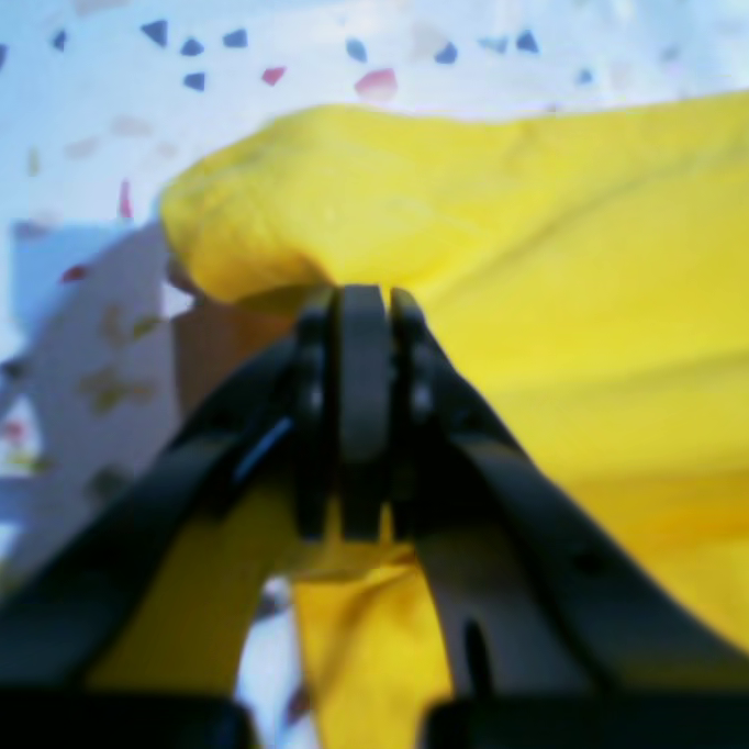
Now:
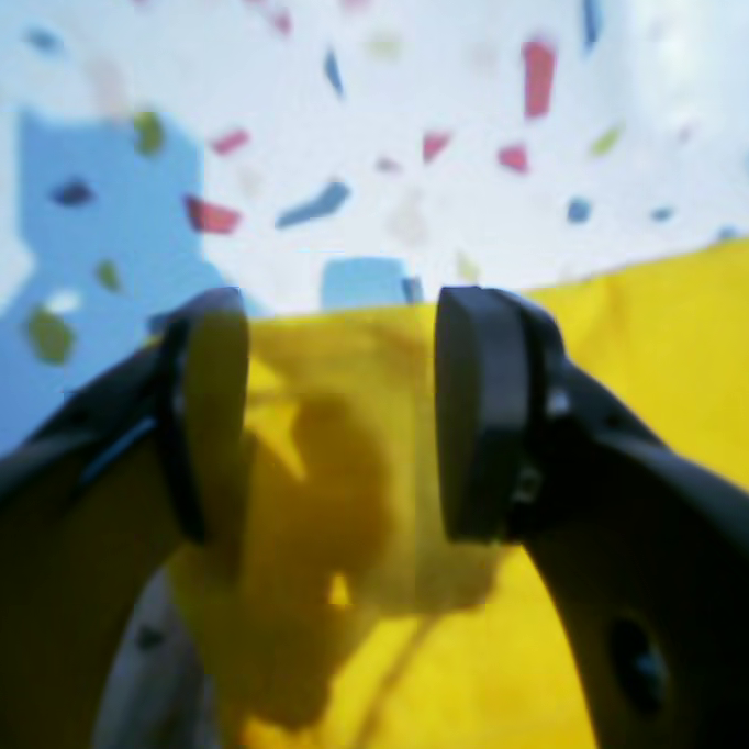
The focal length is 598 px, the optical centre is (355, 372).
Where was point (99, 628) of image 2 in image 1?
on the gripper
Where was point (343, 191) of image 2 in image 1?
hidden
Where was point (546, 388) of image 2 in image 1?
on the gripper
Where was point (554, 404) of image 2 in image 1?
on the gripper
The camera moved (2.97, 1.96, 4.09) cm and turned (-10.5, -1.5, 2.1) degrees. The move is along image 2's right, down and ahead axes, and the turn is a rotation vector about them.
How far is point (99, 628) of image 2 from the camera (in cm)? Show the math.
Same point in image 1: it moves with the camera, so can't triangulate
Estimated depth ~ 8.0 cm
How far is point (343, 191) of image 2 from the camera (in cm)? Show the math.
Same point in image 1: hidden, so can't triangulate
Estimated depth ~ 14.9 cm
